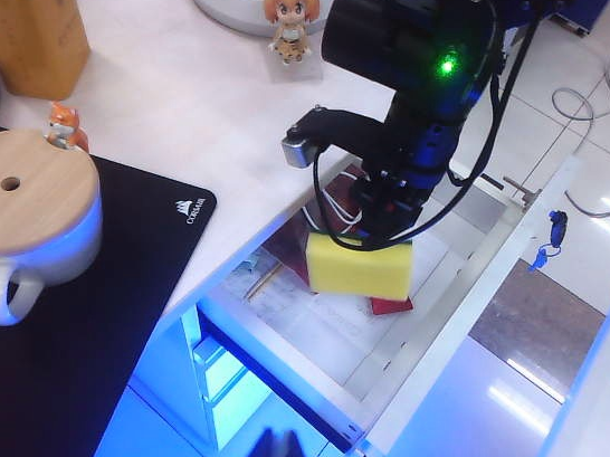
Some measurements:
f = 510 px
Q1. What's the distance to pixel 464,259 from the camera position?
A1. It's 62.6 centimeters away.

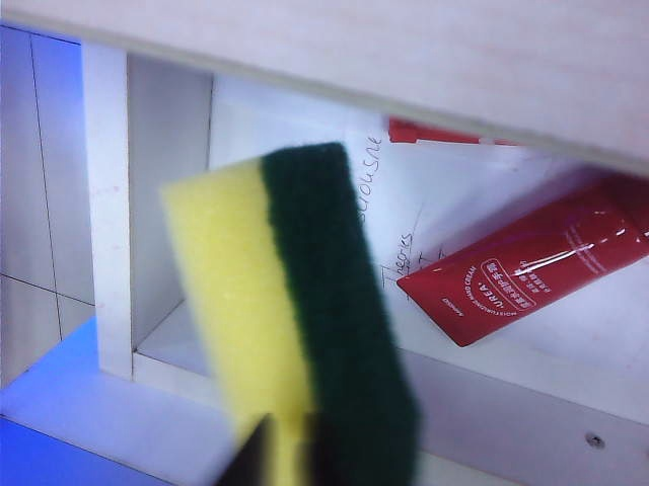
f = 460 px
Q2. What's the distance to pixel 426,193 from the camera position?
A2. It's 21.2 centimeters away.

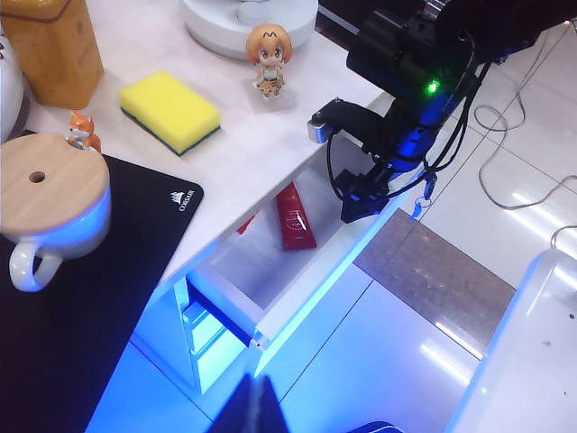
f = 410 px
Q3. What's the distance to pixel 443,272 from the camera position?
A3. It's 135.1 centimeters away.

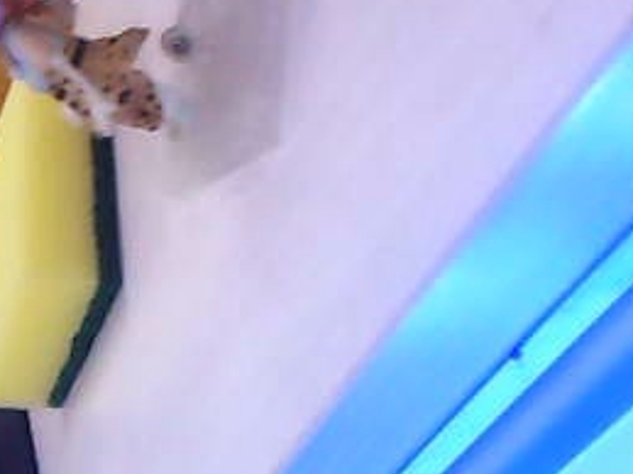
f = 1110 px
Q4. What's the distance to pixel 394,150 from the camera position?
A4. It's 19.4 centimeters away.

